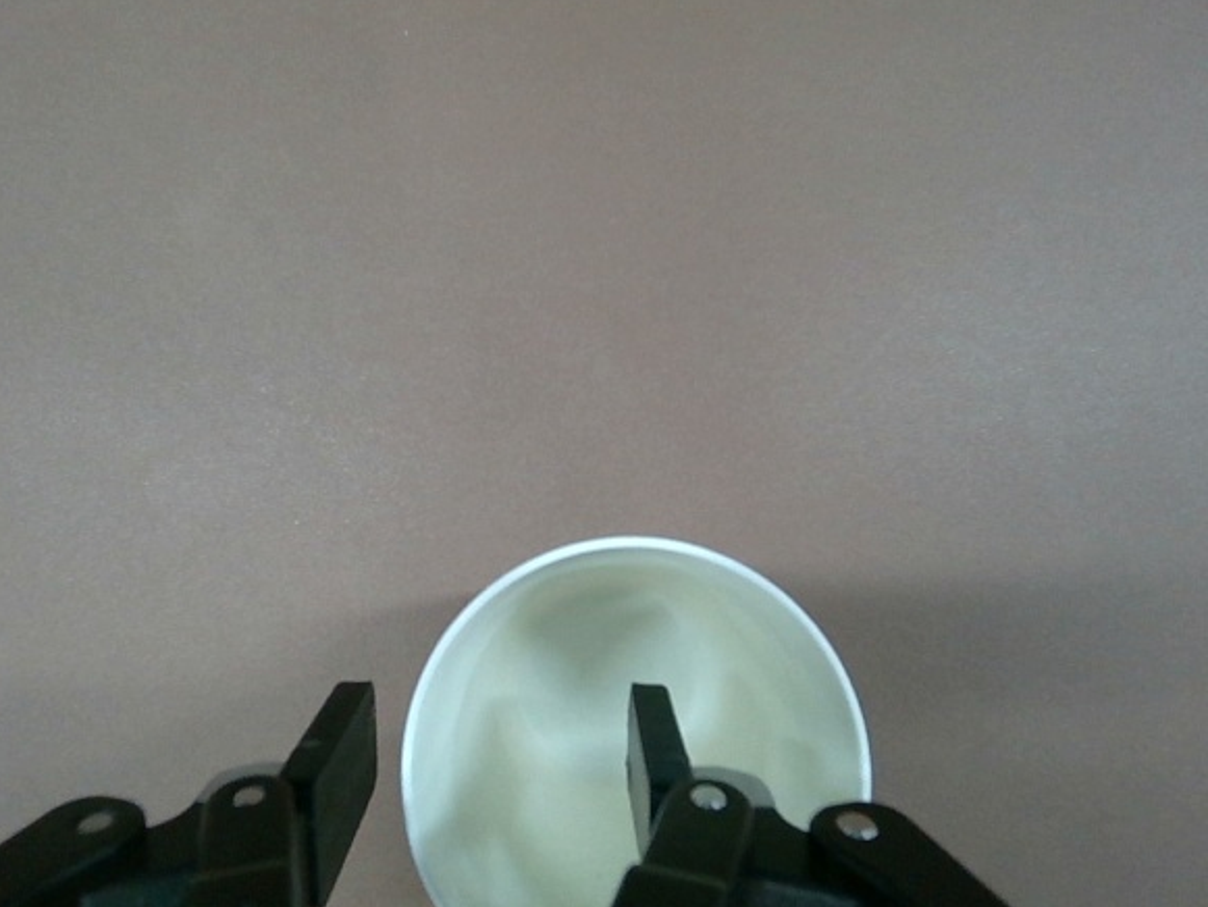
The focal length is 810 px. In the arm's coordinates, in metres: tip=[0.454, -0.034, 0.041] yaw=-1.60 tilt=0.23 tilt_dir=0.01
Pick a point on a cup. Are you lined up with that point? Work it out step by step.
Cup: at (512, 764)
Going straight down, the gripper lands at: (509, 721)
Gap right in the image: about 0.001 m
Gap up in the image: about -0.010 m
Image right, in the arm's axes = (cos(yaw), sin(yaw)) = (cos(-1.60), sin(-1.60)) = (-0.029, -1.000)
Image up, in the arm's axes = (-sin(yaw), cos(yaw)) = (1.000, -0.029)
Move = gap right * image right + gap up * image up = 0.001 * (-0.029, -1.000) + (-0.010) * (1.000, -0.029) = (-0.010, -0.001) m
New position = tip + move = (0.454, -0.034) + (-0.010, -0.001) = (0.444, -0.035) m
Length of the move = sqrt((-0.010)^2 + (-0.001)^2) = 0.010 m
Lined up (within 0.02 m)? 0.010 < 0.02, so yes
